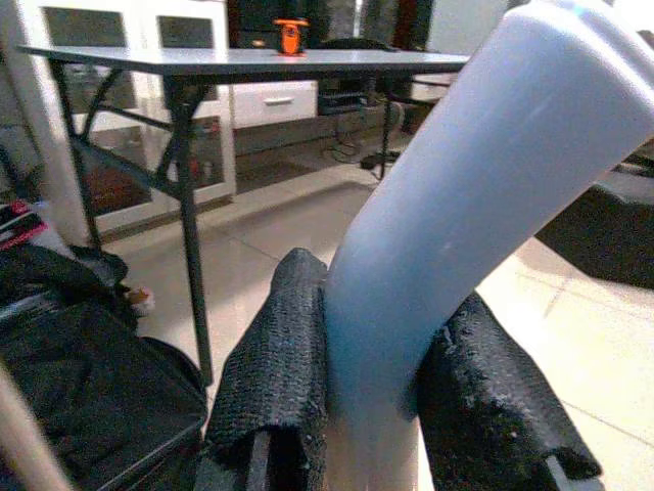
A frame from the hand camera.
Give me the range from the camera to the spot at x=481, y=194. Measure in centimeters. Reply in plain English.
Roughly 5.8 cm.
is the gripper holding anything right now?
Yes, it's holding a smooth, pale grey-blue tube-like object between its black fingers.
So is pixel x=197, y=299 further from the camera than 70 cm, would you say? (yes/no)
yes
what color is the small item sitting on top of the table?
It's orange, with some black on it.
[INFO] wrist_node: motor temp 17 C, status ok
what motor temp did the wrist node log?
17 C
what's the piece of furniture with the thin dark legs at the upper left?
It's a table with a flat top and dark metal legs.
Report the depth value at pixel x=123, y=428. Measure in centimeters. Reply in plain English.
Roughly 55.6 cm.
